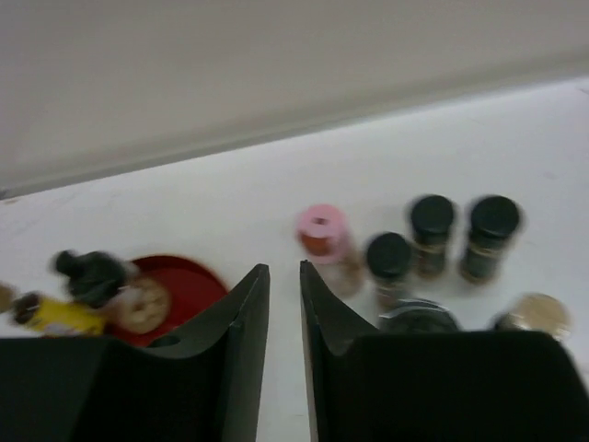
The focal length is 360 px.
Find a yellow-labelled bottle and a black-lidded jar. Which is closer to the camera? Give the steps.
Yellow-labelled bottle: at (41, 313), depth ≈ 37.4 cm
Black-lidded jar: at (433, 211), depth ≈ 30.3 cm
Comparison: 30.3 < 37.4
Closer to the camera: black-lidded jar
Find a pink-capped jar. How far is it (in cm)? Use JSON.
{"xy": [322, 226], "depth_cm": 32.3}
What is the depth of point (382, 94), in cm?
50.9
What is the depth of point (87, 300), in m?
0.360
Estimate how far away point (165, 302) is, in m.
0.435
